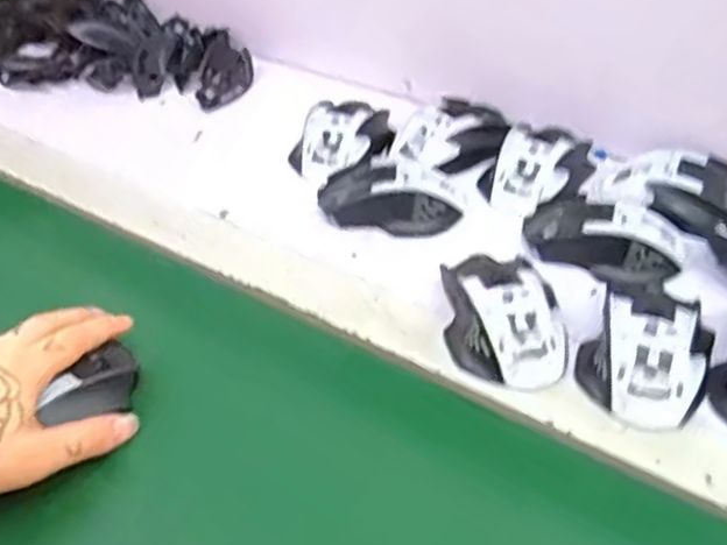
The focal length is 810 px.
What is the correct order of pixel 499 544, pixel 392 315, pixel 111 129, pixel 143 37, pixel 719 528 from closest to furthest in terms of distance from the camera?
pixel 392 315 → pixel 719 528 → pixel 499 544 → pixel 111 129 → pixel 143 37

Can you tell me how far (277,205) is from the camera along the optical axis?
658 mm

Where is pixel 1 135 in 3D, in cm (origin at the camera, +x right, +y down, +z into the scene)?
(-34.3, -13.0, 77.3)

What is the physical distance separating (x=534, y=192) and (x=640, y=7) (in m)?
0.182

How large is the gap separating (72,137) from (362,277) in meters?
0.351

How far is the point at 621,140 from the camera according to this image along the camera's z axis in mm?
693

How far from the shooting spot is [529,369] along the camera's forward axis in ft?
1.611

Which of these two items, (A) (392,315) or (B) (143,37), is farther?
(B) (143,37)

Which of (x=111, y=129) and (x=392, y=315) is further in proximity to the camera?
(x=111, y=129)

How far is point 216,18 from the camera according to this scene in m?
0.878

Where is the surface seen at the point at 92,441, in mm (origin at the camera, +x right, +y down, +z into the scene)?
(-153, 96, 460)

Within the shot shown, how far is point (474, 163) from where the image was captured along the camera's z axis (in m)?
0.678

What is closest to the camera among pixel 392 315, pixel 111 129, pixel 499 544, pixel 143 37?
pixel 392 315

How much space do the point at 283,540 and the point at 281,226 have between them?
27.7cm

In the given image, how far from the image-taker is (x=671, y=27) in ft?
2.119

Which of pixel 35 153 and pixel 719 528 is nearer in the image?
pixel 719 528

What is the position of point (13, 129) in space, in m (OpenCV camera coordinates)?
(-0.336, -0.137, 0.783)

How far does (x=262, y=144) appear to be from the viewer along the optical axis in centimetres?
72.5

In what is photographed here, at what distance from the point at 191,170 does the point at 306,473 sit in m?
0.283

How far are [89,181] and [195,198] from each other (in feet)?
0.332

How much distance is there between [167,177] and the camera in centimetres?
69.8

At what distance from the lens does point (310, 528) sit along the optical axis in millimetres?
707

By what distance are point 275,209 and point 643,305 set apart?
30.0 cm
